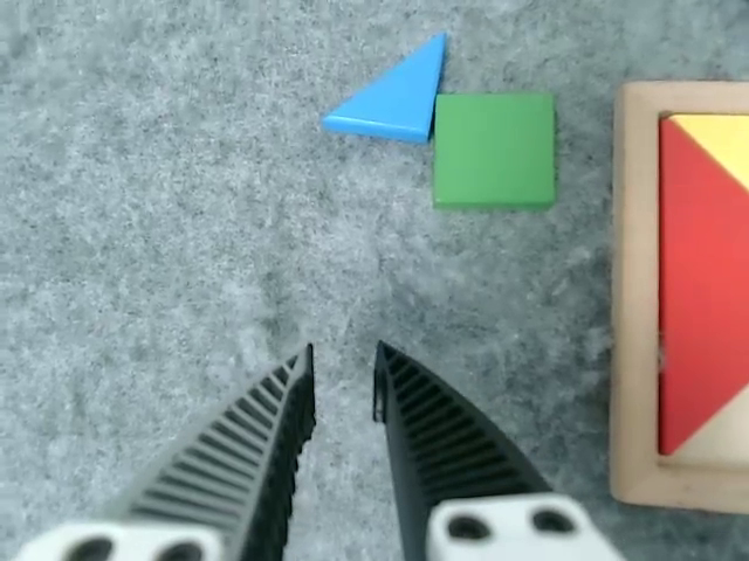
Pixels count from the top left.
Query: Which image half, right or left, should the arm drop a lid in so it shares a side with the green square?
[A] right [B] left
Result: [A]
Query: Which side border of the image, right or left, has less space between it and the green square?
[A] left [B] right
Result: [B]
